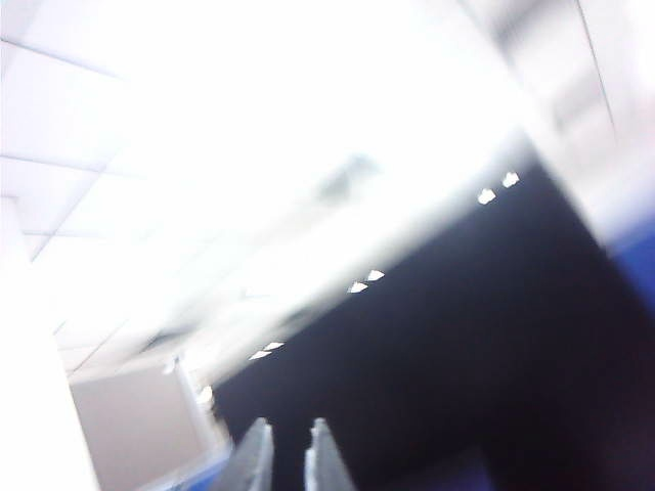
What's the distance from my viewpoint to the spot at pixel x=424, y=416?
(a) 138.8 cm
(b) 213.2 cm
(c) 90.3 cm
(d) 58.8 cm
d

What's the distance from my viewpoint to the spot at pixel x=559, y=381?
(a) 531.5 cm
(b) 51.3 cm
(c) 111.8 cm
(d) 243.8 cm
b

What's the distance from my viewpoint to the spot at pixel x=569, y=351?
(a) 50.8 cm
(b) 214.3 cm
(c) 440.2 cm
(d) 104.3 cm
a

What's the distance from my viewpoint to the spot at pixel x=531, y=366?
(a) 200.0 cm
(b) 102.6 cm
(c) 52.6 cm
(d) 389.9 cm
c

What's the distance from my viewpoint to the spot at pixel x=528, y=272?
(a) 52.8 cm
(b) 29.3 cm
a

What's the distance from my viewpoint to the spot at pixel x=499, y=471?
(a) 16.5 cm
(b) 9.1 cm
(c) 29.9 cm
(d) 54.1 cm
d

